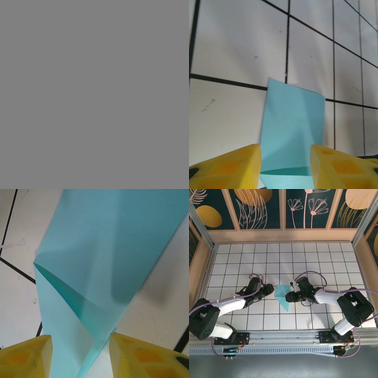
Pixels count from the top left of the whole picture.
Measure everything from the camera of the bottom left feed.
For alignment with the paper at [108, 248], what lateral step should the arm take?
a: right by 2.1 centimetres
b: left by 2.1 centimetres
a
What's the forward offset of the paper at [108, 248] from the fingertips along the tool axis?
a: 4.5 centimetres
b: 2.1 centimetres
a
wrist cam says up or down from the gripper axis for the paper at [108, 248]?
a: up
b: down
a
